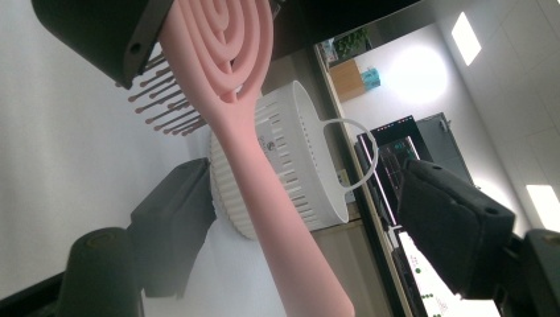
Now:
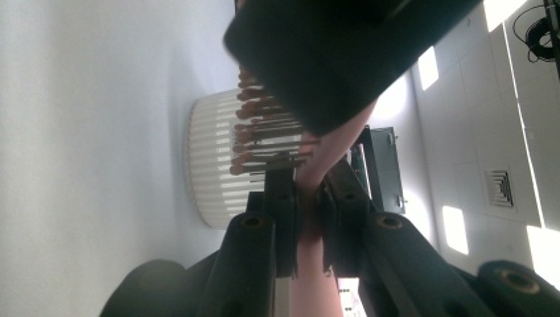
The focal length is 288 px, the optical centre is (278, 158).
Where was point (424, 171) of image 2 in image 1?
[491, 150]
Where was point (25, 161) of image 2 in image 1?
[57, 195]
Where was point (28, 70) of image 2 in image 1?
[51, 122]
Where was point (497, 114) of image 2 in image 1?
out of view
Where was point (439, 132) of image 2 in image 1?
[497, 105]
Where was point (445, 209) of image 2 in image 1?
[530, 189]
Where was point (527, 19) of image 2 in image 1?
out of view
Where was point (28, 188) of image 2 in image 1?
[62, 217]
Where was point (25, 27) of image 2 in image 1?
[45, 89]
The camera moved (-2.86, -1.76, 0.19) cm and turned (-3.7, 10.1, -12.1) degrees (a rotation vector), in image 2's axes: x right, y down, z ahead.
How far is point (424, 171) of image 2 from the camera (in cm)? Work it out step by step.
In image 1: (491, 150)
Lens distortion: small
Corrected for the turn = (491, 150) rotated by (3.7, -10.1, 12.1) degrees = (420, 168)
Parallax in x = 420 − 424 = -4 px, too small to triangulate
Depth ≈ 365.8 cm
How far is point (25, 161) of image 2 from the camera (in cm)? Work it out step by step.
In image 1: (57, 195)
Lens distortion: small
Corrected for the turn = (57, 195) rotated by (3.7, -10.1, 12.1) degrees = (-38, 120)
Parallax in x = -38 − 25 = -63 px
Pixels from centre = -38 − 278 = -316 px
Depth = (focal length × move right − pixels from centre × move ahead) ÷ parallax = (288 × (-2.86) − (-316) × 0.19) ÷ (-63) = (-823.68 − (-60.04)) ÷ (-63) = -763.64 ÷ (-63) = 12.1 cm
